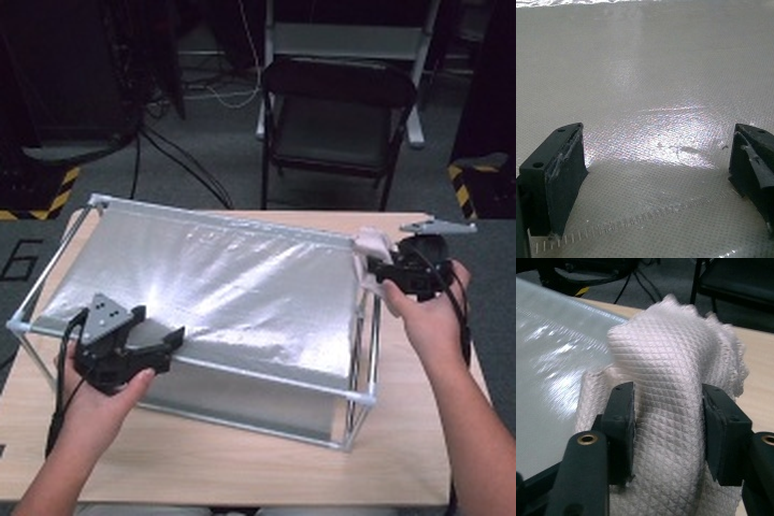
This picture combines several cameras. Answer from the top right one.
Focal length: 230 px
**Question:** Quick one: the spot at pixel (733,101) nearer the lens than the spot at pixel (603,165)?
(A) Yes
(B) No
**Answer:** B

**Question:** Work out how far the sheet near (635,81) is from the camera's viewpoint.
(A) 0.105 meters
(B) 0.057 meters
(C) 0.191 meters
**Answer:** C

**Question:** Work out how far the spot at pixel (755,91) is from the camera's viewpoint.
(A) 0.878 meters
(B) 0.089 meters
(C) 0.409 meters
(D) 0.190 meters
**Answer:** D

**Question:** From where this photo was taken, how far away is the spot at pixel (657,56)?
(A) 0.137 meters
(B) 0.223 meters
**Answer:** B

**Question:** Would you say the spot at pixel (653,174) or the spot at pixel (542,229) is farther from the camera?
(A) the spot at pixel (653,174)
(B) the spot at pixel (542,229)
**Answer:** A

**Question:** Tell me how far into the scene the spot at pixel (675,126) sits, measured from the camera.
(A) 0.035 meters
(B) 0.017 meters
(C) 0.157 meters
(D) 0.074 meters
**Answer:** C

